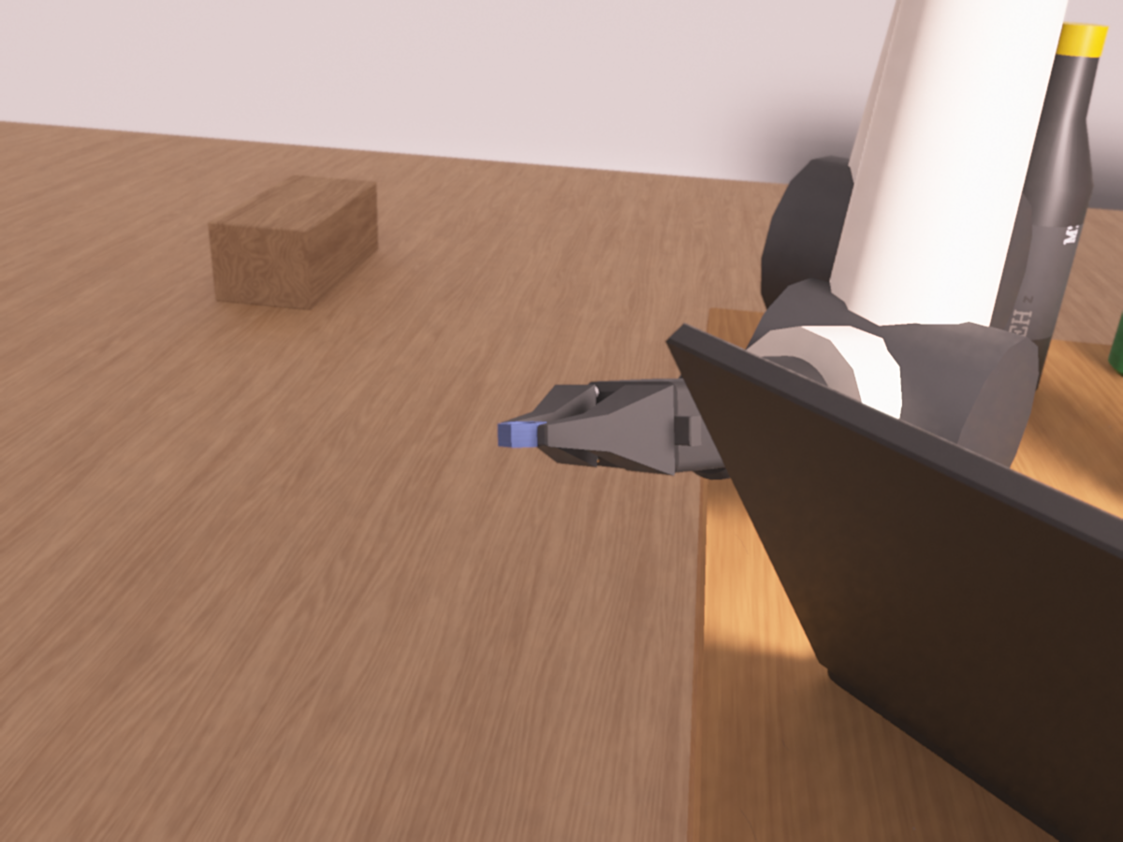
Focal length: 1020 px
In camera coordinates, pixel (1081, 285) has a depth of 3.677 m.
In this image, the depth of the nut near (517, 434) is roughly 0.372 m.
The z-distance from the camera to pixel (863, 694) is 0.397 m.
Between pixel (1060, 779) and pixel (211, 693), the one that comes first in depth is pixel (1060, 779).
Of pixel (330, 248) and pixel (721, 375), the one farther from the camera is pixel (330, 248).
The range from the camera to pixel (864, 277) is 0.495 m.
The distance from pixel (864, 277) to the nut near (517, 434) is 0.217 m.
